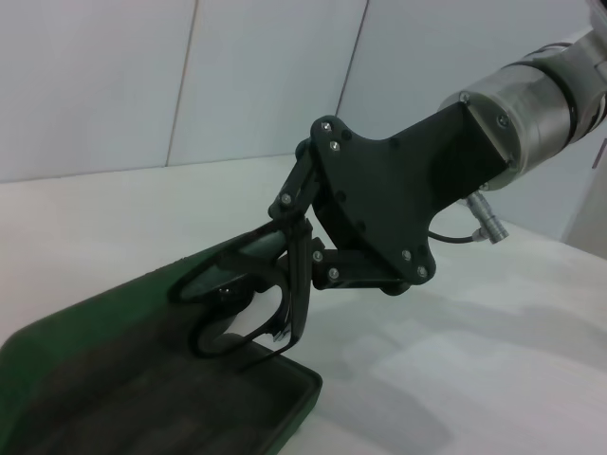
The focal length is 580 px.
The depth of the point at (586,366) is 45.7cm.
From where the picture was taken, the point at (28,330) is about 17.3cm away.
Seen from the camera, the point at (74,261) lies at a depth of 39.4cm.
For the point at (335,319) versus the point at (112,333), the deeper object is the point at (335,319).
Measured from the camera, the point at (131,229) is 46.6cm away.
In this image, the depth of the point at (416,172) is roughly 28.6cm.
